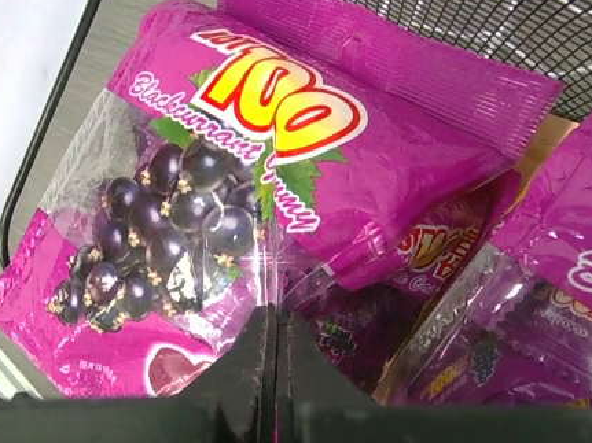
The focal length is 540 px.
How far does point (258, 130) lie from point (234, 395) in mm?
83

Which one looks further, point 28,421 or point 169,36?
point 169,36

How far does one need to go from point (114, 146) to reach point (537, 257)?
12.4 centimetres

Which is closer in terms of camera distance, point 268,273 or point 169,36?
point 268,273

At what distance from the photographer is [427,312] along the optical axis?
0.455ft

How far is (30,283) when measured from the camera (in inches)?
7.22

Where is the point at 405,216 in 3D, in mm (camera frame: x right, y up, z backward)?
(26, 1, -127)

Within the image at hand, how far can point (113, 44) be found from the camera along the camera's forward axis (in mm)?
583

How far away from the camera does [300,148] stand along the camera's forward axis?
140 millimetres

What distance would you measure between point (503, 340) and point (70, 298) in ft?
0.435

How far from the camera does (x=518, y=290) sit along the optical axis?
0.380 feet

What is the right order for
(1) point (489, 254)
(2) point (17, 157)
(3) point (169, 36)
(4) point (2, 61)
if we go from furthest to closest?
(2) point (17, 157) → (4) point (2, 61) → (3) point (169, 36) → (1) point (489, 254)

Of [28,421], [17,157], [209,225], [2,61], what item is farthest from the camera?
[17,157]

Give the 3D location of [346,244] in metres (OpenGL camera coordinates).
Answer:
(0.012, -0.006, -0.128)

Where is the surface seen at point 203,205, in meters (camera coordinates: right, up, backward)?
(-0.025, 0.004, -0.146)

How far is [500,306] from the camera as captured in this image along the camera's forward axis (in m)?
0.117

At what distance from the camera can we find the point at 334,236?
12.8 cm

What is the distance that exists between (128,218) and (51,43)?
621 mm

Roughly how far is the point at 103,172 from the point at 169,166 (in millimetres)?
29

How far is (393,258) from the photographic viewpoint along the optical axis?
127mm

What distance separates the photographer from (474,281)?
122 millimetres

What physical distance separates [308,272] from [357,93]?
5.4cm

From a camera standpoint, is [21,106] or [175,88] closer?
[175,88]
